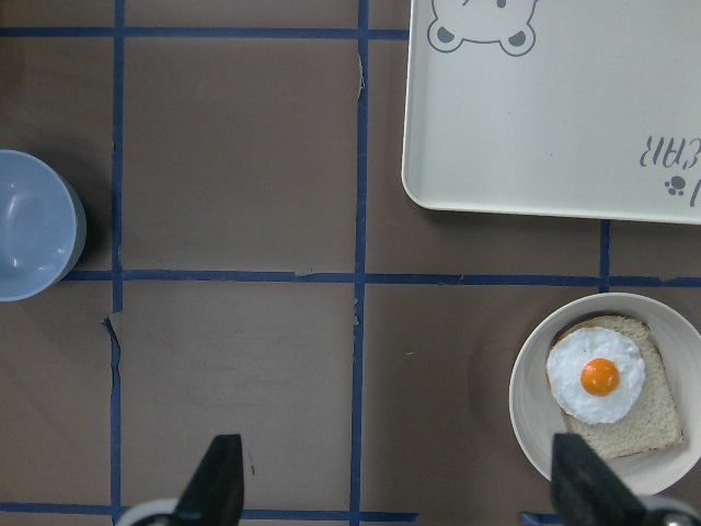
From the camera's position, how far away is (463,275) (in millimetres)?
502

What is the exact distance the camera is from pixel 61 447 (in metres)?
0.509

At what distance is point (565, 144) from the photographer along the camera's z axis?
497mm

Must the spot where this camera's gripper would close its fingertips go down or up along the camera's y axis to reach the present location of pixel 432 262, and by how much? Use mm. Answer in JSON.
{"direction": "up", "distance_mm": 60}

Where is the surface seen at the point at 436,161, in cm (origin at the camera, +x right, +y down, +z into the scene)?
(8.1, -10.1, 49.8)

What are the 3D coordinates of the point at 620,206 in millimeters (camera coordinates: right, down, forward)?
(262, -57, 497)

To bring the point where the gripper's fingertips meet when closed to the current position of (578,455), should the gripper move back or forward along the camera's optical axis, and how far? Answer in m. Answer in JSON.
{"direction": "back", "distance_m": 0.030}

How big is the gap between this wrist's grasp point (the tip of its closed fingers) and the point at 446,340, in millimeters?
353

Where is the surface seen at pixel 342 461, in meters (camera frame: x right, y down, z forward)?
(-0.011, 0.196, 0.507)

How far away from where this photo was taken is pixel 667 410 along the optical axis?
0.483 meters

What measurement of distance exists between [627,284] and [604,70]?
8.28 inches

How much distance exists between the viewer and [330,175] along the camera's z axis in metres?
0.501

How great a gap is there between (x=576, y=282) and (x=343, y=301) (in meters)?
0.231

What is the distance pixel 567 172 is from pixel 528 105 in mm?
76

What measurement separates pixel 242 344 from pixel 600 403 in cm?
34.6

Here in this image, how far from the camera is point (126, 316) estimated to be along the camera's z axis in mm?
506

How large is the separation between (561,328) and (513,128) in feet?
0.654

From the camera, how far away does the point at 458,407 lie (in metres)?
0.505

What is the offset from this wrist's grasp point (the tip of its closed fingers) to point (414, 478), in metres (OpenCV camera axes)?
(0.049, 0.155, 0.347)

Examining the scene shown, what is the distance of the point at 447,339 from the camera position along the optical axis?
504 mm

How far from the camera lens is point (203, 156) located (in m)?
0.502

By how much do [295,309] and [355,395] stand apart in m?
0.104
